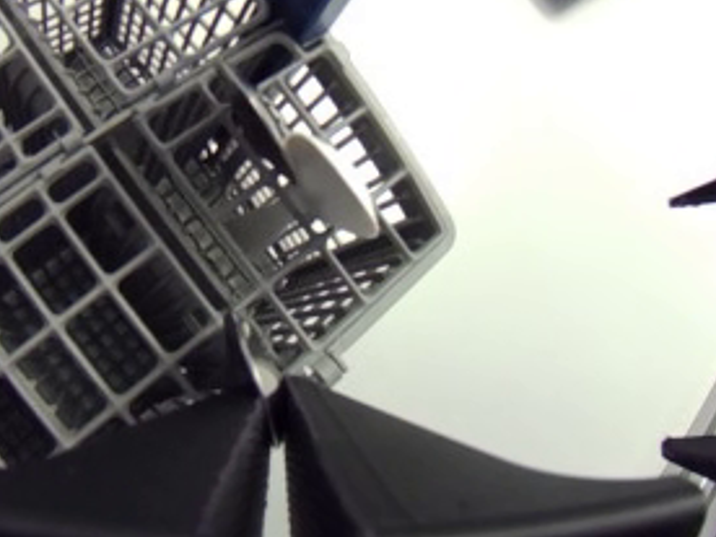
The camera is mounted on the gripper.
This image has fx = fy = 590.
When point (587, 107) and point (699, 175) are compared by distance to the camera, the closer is point (587, 107).
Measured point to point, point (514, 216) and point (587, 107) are 4 inches apart.
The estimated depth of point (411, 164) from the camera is 6 inches.
